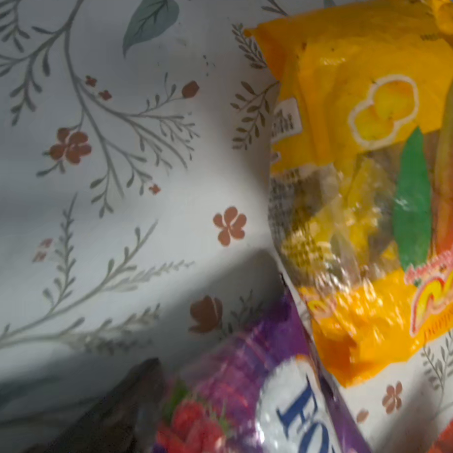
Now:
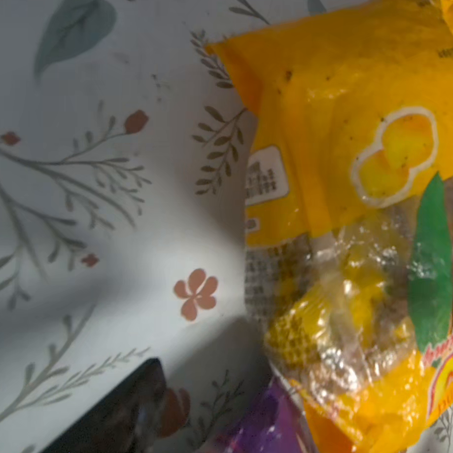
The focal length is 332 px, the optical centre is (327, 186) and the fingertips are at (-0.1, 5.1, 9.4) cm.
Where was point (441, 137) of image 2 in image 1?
[421, 99]
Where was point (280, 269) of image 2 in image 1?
[294, 189]
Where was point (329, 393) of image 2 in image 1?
[329, 289]
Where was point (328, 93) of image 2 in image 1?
[332, 60]
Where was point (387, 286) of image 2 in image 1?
[380, 221]
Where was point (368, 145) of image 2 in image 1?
[362, 100]
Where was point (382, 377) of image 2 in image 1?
[371, 283]
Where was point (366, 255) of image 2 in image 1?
[360, 186]
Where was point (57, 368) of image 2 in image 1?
[129, 265]
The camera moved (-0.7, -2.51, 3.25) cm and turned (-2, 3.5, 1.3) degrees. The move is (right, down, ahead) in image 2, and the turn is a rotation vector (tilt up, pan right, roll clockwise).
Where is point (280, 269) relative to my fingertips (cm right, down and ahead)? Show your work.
Same point in image 1: (294, 189)
Lens distortion: small
With the camera's turn undone = (294, 189) rotated by (2, -3.5, -1.3) degrees = (273, 178)
Shift in y = 178 - 269 = -91 px
Pixels from centre = 178 - 186 = -8 px
Depth = (focal length × move down - pixels from centre × move ahead) / shift = (332 × (-2.51) - (-8) × 3.25) / (-91) = (-833.32 - (-26)) / (-91) = -807.32 / (-91) = 8.9 cm
Right of the camera = (x - centre x) × depth / focal length = (280 - 327) × 8.9 / 332 = -1.3 cm
Down from the camera = (y - centre y) × depth / focal length = (269 - 186) × 8.9 / 332 = 2.2 cm
From the fingertips = (right, down, depth) - fingertips = (-1.3, 2.2, 8.9) - (-0.1, 5.1, 9.4) = (-1.2, -2.9, -0.5) cm
If I closed now, would that point be between the fingertips? no
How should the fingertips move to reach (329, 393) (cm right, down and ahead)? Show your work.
Same point in image 1: (329, 289)
Lens distortion: small
With the camera's turn undone = (329, 289) rotated by (2, -3.5, -1.3) degrees = (311, 277)
Shift in y = 277 - 393 = -116 px
Pixels from centre = 277 - 186 = 91 px
Depth = (focal length × move down - pixels from centre × move ahead) / shift = (332 × (-2.51) - 91 × 3.25) / (-116) = (-833.32 - 295.75) / (-116) = -1129.07 / (-116) = 9.7 cm
Right of the camera ≈ 0.0 cm
Down from the camera ≈ 5.7 cm
From the fingertips = (right, down, depth) - fingertips = (0.0, 5.7, 9.7) - (-0.1, 5.1, 9.4) = (0.1, 0.6, 0.3) cm
If I closed now, would that point be between the fingertips? yes
